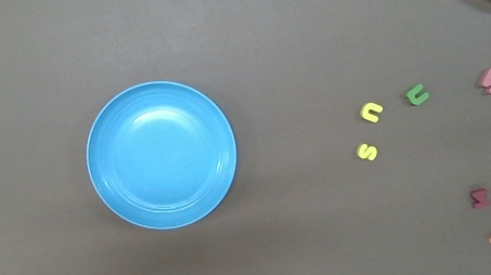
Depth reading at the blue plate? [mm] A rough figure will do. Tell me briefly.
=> Around 571mm.
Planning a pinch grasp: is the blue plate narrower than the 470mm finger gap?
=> yes
